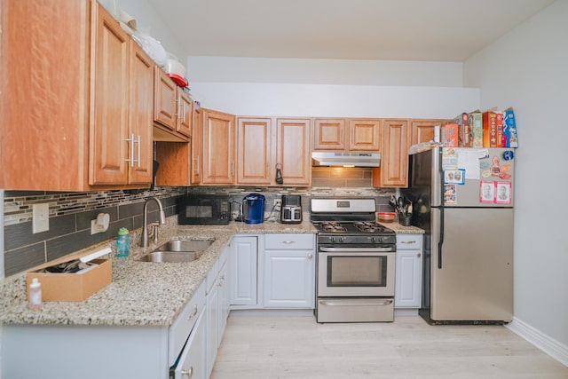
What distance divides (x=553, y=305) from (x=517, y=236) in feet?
1.89

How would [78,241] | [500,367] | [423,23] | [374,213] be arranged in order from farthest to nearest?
[374,213], [423,23], [500,367], [78,241]

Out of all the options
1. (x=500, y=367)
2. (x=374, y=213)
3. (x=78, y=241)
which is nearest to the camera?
(x=78, y=241)

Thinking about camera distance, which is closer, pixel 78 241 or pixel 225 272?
pixel 78 241

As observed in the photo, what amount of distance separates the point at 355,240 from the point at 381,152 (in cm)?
102

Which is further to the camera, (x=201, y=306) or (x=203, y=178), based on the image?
(x=203, y=178)

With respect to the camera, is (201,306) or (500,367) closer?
(201,306)

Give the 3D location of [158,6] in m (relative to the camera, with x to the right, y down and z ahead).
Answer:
(-1.04, -1.51, 2.20)

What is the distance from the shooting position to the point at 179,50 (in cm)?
278

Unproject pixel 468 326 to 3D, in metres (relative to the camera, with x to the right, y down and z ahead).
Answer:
(1.71, 1.27, 2.47)

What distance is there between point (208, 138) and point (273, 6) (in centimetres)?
125

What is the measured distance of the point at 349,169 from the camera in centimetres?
315

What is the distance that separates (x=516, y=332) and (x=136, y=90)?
11.3 ft

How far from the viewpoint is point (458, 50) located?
2.86 meters

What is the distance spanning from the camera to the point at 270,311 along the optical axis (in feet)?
8.61

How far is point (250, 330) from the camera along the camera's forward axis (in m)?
2.37

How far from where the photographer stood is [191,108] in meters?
2.18

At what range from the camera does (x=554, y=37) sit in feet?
6.89

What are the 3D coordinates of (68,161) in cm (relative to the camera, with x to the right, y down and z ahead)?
(-78, -10, 96)

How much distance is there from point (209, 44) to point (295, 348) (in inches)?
118

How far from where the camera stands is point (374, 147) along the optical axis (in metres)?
2.83

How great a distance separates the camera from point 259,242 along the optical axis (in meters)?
2.54

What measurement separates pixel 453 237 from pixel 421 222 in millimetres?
299
